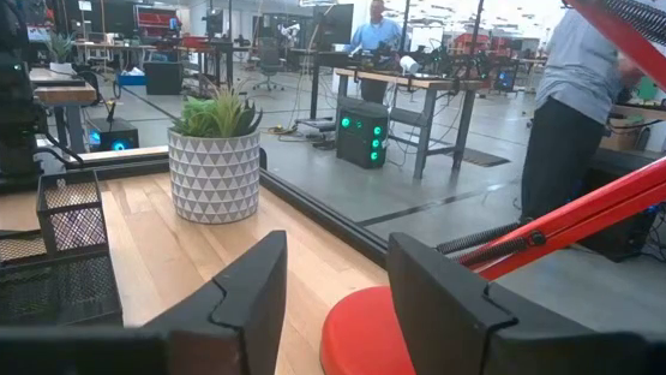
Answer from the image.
If the wrist turned the camera away from the organizer at (47,262), would it be turning left or right?

Right.

With pixel x increasing to the right, is the white patterned plant pot at (216,172)'s x-coordinate minus the image centre's x negative or positive?

Negative.

